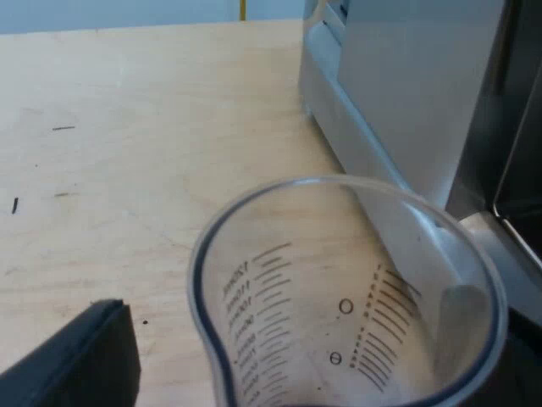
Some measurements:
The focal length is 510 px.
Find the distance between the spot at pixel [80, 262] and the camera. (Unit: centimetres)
23.3
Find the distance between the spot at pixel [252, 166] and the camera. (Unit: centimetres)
29.2
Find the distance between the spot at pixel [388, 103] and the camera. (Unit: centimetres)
21.5
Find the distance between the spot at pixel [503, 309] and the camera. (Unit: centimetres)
10.0
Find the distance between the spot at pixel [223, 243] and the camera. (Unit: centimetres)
9.6
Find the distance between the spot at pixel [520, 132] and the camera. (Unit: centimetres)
16.6
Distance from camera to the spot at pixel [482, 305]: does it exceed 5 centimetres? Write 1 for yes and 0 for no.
1
